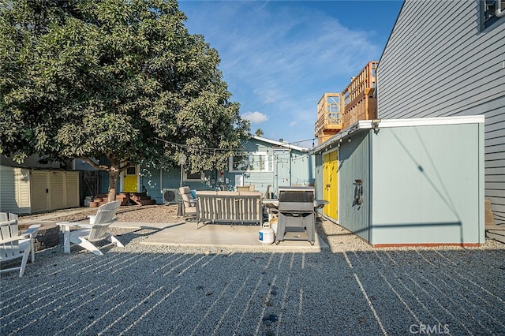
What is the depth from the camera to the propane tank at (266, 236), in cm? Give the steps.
Opposite edges: (266, 226), (266, 244)
True span across the line of sight ≈ 33.4 cm
Apparent span = 244 - 226 = 18 px
Focal length ≈ 270 px
Distance from the camera = focal length · true span / apparent span = 270 · 33.4 / 18 = 501.0 cm
